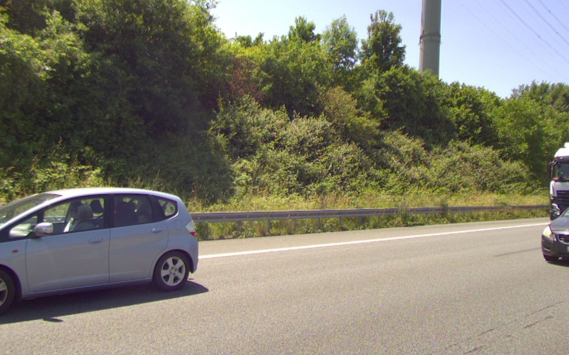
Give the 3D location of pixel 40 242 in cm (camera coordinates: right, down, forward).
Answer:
(-300, 77, 576)

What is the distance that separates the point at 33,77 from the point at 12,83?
881 millimetres

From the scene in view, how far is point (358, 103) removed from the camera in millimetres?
34746

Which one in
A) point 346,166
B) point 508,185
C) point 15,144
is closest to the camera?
point 15,144

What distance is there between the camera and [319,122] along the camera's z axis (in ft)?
91.5

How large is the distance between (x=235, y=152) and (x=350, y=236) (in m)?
9.18

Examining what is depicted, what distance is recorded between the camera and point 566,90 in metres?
69.3

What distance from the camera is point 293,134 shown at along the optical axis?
86.0 ft

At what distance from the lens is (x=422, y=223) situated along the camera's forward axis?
22.7 metres

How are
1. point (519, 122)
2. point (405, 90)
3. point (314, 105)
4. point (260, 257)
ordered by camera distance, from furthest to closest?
point (519, 122) > point (405, 90) > point (314, 105) > point (260, 257)

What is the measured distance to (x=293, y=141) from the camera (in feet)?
84.0

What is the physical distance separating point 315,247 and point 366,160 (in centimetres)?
1654

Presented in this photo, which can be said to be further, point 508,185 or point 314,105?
point 508,185

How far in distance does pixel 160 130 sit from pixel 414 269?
1679 cm

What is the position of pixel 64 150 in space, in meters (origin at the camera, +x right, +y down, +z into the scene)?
(-7.96, -0.94, 17.06)

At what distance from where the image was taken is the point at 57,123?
17.6 meters

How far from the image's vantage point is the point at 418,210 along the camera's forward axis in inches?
934

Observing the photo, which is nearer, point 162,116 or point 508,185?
point 162,116

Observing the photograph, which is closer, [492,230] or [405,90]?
[492,230]

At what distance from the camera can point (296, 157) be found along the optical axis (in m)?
23.8

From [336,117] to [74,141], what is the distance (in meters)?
16.1

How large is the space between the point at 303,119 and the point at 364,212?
9.11 metres

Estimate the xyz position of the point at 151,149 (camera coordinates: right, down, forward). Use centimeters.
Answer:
(-588, -116, 2099)
